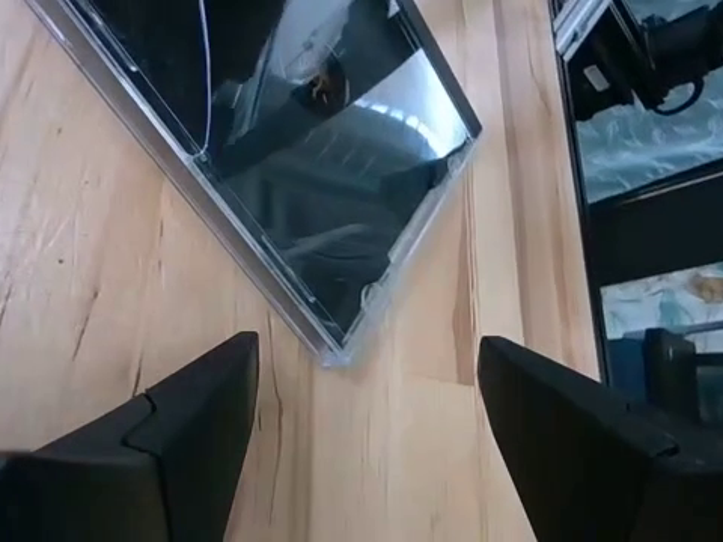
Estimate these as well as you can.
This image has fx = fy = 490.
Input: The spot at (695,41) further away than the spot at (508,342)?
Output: Yes.
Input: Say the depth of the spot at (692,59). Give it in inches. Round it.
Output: 21 inches.
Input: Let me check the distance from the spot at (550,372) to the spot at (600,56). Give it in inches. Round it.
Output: 20 inches.
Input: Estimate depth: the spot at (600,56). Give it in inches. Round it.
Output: 20 inches.
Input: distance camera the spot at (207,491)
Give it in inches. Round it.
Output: 3 inches.
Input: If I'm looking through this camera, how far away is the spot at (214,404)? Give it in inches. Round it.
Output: 3 inches.
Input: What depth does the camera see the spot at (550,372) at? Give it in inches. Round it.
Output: 3 inches.
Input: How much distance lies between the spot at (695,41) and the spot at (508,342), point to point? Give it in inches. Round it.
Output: 23 inches.
